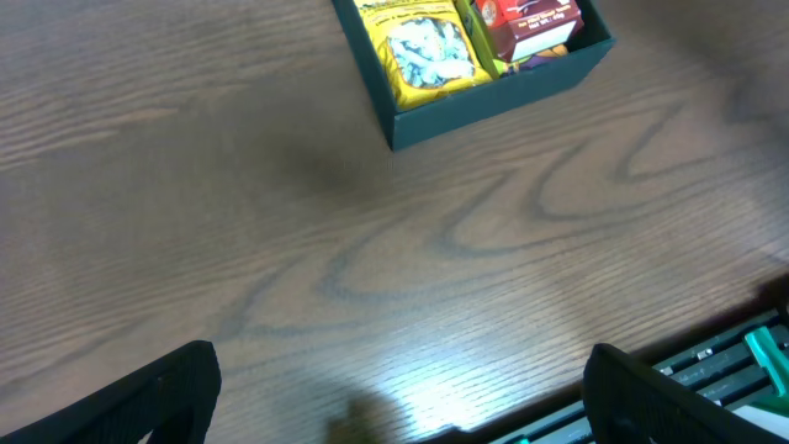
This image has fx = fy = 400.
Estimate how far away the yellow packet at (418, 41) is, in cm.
39.1
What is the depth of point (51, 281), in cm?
35.9
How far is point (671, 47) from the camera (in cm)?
41.8
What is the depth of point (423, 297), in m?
0.364
